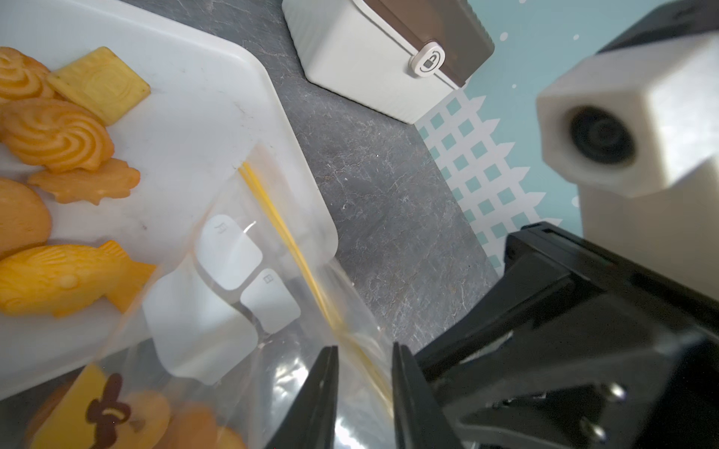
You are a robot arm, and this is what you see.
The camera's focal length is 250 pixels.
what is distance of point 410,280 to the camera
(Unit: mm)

about 352mm

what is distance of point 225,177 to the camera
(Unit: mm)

about 228mm

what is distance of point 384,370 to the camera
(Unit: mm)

about 96mm

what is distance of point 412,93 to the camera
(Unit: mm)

about 491mm

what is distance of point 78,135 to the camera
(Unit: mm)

about 148mm

